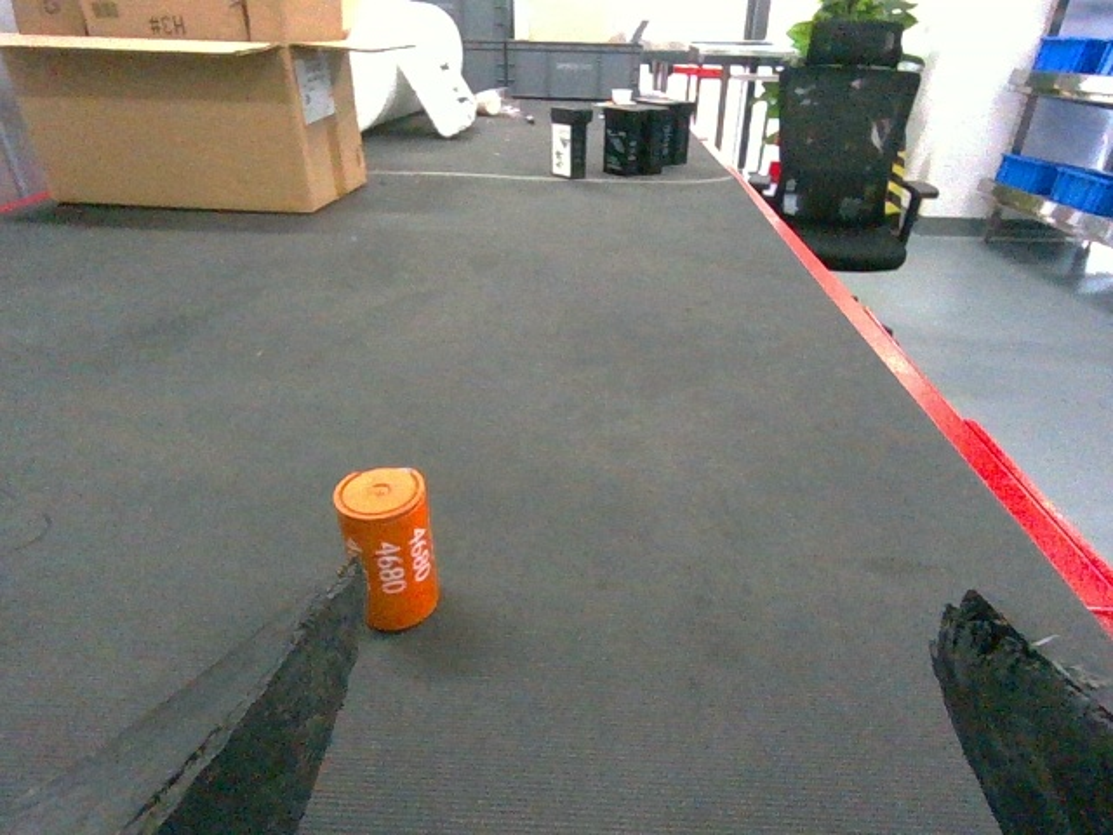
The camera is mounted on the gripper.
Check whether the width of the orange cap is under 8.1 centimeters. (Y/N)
Y
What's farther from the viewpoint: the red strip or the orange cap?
the red strip
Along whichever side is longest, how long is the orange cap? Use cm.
8.8 centimeters
